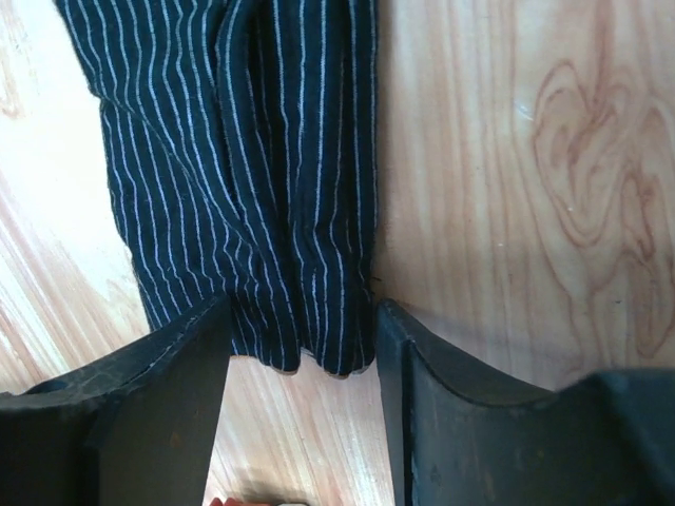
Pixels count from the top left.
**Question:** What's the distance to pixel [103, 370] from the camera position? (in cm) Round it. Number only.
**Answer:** 9

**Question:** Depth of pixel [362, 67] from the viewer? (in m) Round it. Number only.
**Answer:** 0.11

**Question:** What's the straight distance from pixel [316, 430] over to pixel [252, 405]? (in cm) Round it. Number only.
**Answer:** 3

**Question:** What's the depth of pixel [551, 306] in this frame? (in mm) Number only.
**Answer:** 130

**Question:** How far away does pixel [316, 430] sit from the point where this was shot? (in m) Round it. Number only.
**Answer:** 0.20

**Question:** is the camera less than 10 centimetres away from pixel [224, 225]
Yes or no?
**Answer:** No

